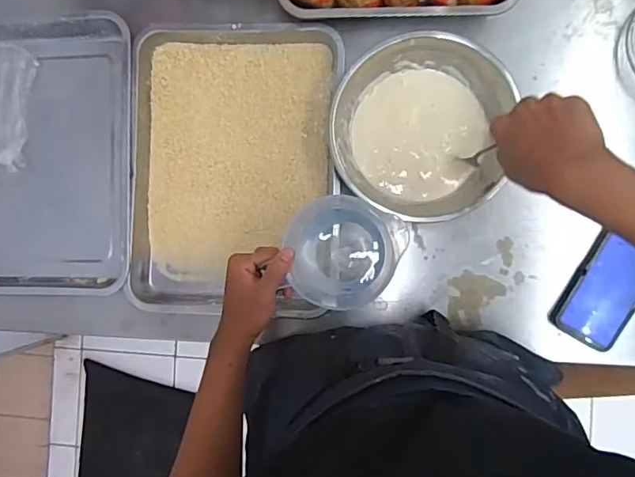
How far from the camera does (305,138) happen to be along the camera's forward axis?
713 mm

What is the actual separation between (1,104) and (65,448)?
1287 mm

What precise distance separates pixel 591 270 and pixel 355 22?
17.97 inches

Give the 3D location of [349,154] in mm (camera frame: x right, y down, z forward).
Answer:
(43, -113, 697)

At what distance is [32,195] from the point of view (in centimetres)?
74.8

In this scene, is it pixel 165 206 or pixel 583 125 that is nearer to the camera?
pixel 583 125

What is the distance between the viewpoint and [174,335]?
0.76m

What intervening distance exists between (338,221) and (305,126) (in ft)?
0.48

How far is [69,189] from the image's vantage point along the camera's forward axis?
2.469 ft

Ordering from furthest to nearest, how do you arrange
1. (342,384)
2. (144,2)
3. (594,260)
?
1. (144,2)
2. (594,260)
3. (342,384)

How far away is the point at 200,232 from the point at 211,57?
0.813 feet

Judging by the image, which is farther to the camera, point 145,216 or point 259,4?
point 259,4

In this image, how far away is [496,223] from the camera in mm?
707

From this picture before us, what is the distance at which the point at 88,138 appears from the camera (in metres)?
0.75

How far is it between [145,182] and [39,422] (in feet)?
4.47

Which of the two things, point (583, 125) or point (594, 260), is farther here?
point (594, 260)

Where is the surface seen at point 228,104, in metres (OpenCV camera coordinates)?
(-0.126, -0.189, 0.719)

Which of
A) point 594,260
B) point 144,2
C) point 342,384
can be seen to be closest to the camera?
point 342,384

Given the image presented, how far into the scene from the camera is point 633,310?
0.69 metres

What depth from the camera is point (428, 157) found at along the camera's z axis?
28.04 inches

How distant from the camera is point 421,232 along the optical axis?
71.1 centimetres

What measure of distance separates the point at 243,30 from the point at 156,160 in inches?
8.53

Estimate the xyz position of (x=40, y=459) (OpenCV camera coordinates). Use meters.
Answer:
(-0.918, 0.734, 1.669)
